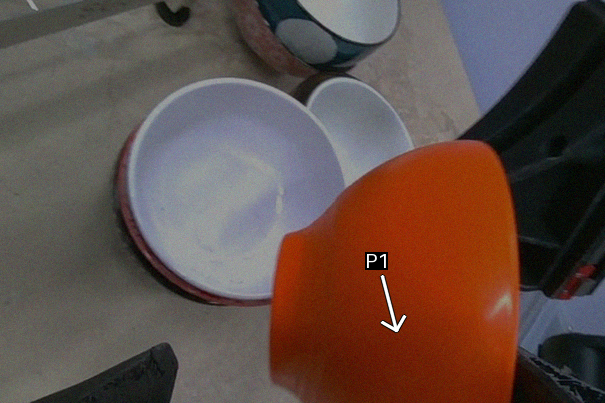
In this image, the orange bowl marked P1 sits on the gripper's right.
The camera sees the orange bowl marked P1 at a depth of 0.115 metres.
